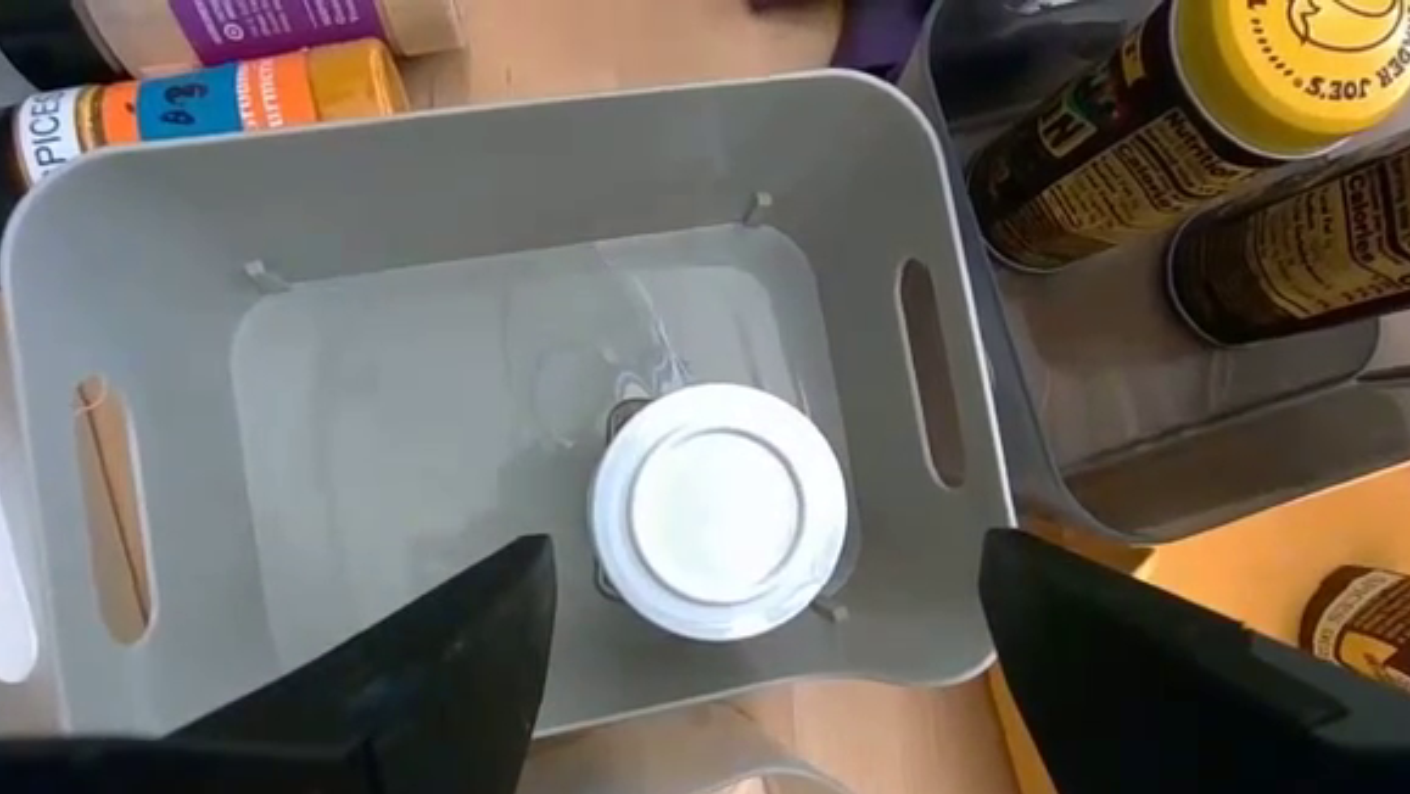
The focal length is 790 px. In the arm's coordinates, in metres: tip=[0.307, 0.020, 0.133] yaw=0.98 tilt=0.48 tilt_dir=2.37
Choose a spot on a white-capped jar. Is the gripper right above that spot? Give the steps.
White-capped jar: pixel (717, 510)
Spot straight below the gripper: (728, 562)
Gap right in the picture: about -0.003 m
Gap up in the picture: about 0.009 m
Picture right, in the arm's axes = (cos(yaw), sin(yaw)) = (cos(0.98), sin(0.98)) = (0.557, 0.830)
Picture up, in the arm's axes = (-sin(yaw), cos(yaw)) = (-0.830, 0.557)
Move = gap right * picture right + gap up * picture up = -0.003 * (0.557, 0.830) + 0.009 * (-0.830, 0.557) = (-0.009, 0.003) m
Goal = tip + move = (0.307, 0.020) + (-0.009, 0.003) = (0.298, 0.023) m
Length of the move = sqrt((-0.009)^2 + 0.003^2) = 0.009 m
Lined up (within 0.02 m)? 0.009 < 0.02, so yes
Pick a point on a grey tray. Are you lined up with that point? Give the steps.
Grey tray: pixel (132, 269)
Spot straight below the gripper: (728, 562)
Gap right in the picture: about -0.131 m
Gap up in the picture: about 0.064 m
Picture right, in the arm's axes = (cos(yaw), sin(yaw)) = (cos(0.98), sin(0.98)) = (0.557, 0.830)
Picture up, in the arm's axes = (-sin(yaw), cos(yaw)) = (-0.830, 0.557)
Move = gap right * picture right + gap up * picture up = -0.131 * (0.557, 0.830) + 0.064 * (-0.830, 0.557) = (-0.126, -0.073) m
Goal = tip + move = (0.307, 0.020) + (-0.126, -0.073) = (0.181, -0.053) m
Length of the move = sqrt((-0.126)^2 + (-0.073)^2) = 0.146 m
Lined up (within 0.02 m)? 0.146 >= 0.02, so no
